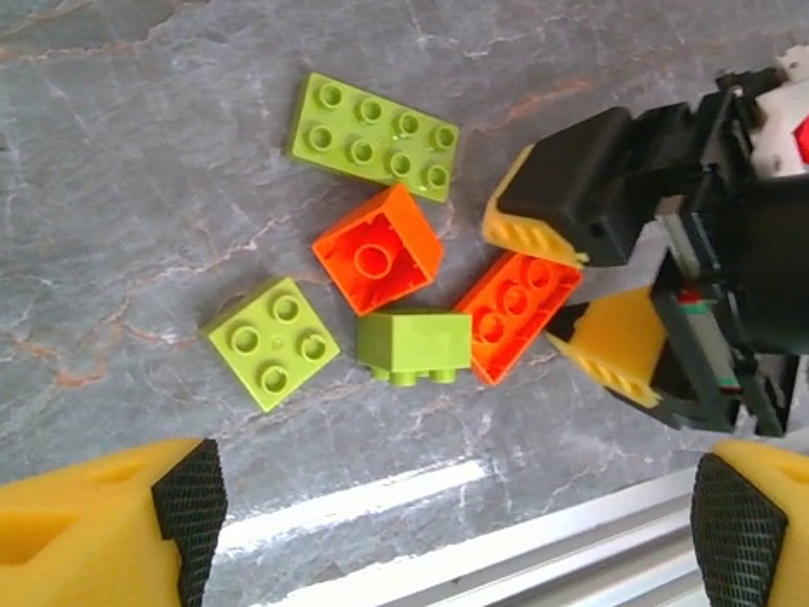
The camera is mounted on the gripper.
Zoomed in at the top of this image and scrolling down, which of the orange lego @ column 382, row 253 or the long lime green brick @ column 348, row 130 comes into view first?
(1) the orange lego
(2) the long lime green brick
2
If I nudge the long lime green brick @ column 348, row 130 horizontally to decrease its separation from the gripper, does it move right or left?
(1) left
(2) right
2
